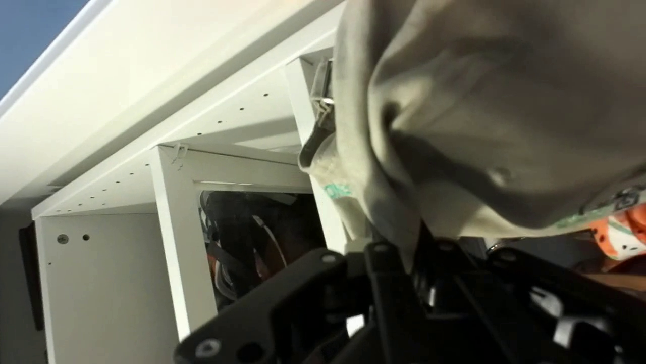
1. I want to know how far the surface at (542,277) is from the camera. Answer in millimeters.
107
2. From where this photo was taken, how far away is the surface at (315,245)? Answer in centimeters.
58
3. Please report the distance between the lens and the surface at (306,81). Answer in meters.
0.29
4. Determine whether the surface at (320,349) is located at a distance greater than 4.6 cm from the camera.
Yes.
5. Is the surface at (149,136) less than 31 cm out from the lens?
No.
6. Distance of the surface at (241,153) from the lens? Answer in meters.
0.48
